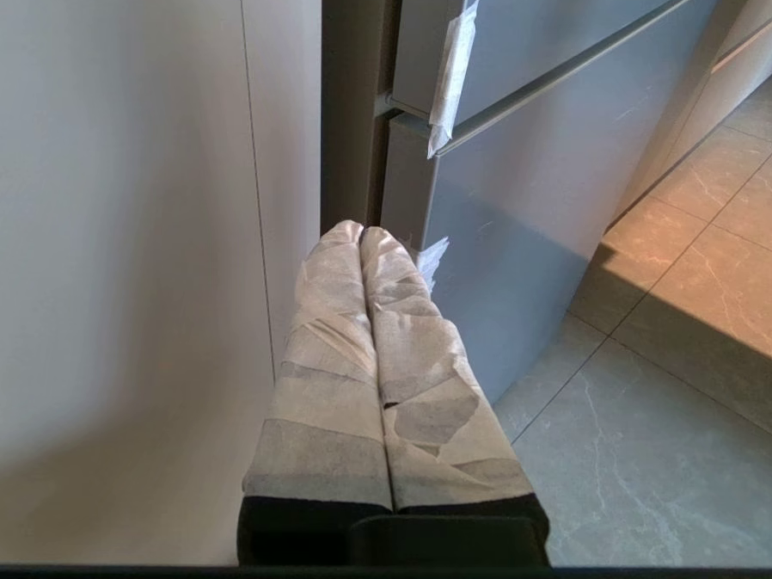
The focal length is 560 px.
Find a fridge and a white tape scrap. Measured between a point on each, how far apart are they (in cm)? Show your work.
Fridge: pixel (517, 68), depth ≈ 45.7 cm
White tape scrap: pixel (460, 29), depth ≈ 36.2 cm
Offset across the image ≈ 7.5 cm
Depth offset = 45.7 − 36.2 = 9.5 cm
Distance = √(offset across the image² + depth offset²) = √(7.5² + 9.5²) = 12.1 cm
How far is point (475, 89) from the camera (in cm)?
42.4
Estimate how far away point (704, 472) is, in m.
1.06
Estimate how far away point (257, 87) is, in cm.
37.1
